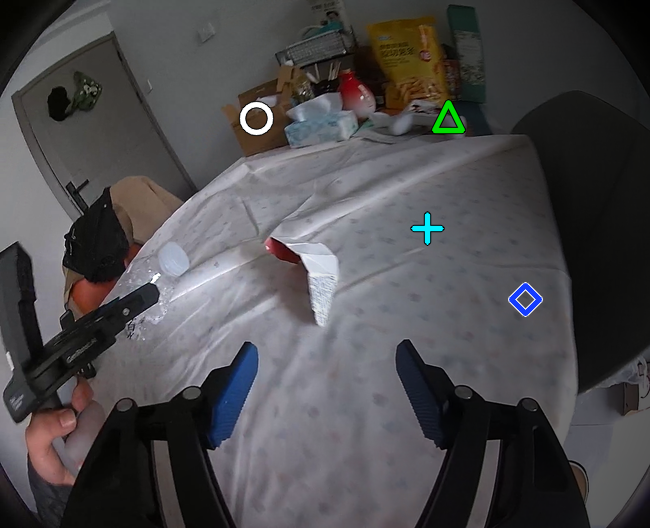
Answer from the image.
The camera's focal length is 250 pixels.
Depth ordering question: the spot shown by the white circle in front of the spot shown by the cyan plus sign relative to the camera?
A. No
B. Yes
A.
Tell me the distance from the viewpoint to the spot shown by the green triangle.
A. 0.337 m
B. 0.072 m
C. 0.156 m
A.
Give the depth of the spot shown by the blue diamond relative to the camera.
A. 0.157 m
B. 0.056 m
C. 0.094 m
A.
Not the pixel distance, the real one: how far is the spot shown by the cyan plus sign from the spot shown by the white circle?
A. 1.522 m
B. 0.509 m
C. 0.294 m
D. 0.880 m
B.
